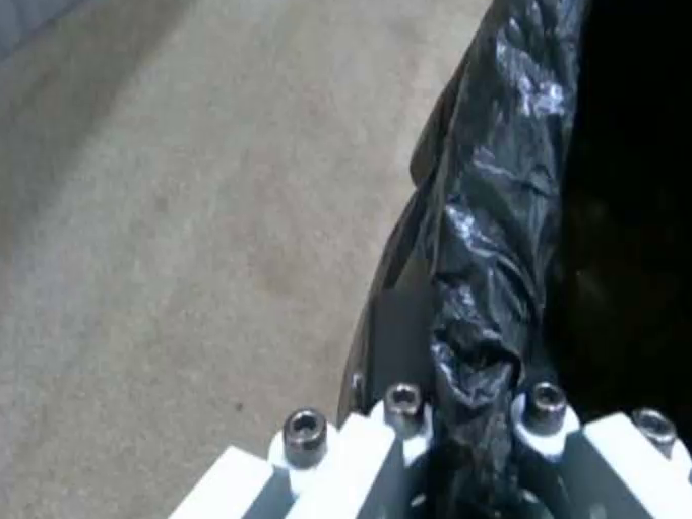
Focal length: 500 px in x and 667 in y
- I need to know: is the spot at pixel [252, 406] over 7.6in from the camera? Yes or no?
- Yes
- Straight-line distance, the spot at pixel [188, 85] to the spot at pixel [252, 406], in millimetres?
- 330mm
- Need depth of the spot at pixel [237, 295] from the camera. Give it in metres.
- 0.526m
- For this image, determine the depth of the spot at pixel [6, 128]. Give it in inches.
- 21.7in
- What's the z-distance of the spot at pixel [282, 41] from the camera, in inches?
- 28.3in
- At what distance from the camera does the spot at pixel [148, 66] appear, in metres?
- 0.640m
